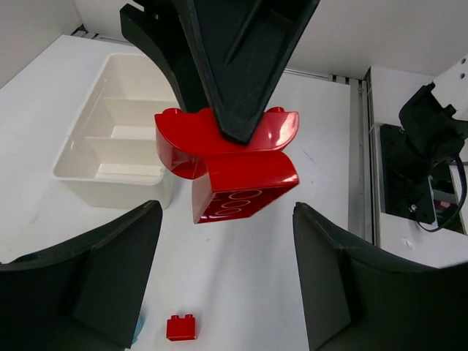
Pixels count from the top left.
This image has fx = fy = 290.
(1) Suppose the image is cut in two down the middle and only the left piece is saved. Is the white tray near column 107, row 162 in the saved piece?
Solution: yes
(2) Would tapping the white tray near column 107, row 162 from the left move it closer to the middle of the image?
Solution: yes
